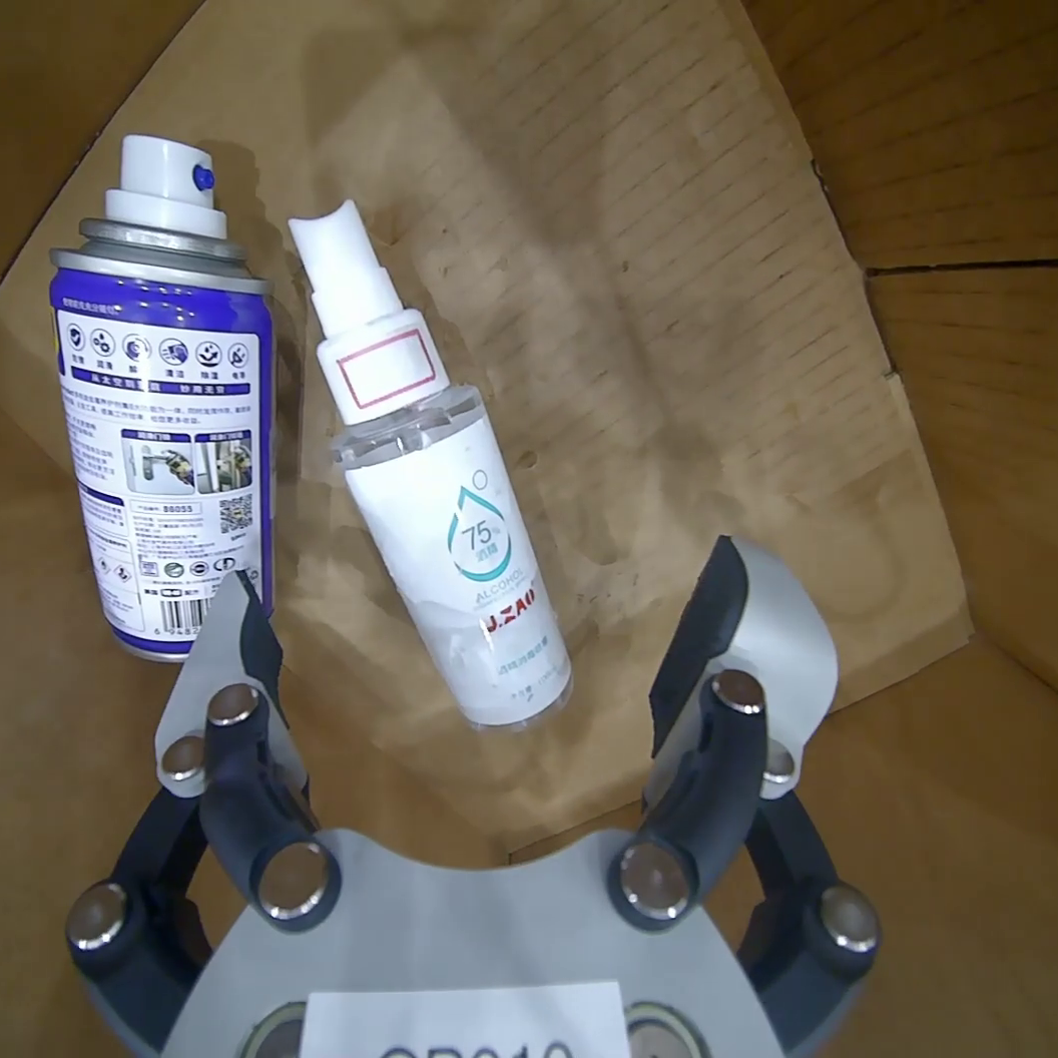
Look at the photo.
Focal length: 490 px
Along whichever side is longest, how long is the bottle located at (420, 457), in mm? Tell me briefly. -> About 133 mm, I think.
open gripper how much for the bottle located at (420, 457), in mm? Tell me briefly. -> That'd be about 36 mm.
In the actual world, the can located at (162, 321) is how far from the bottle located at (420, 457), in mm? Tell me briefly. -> I'd say 56 mm.
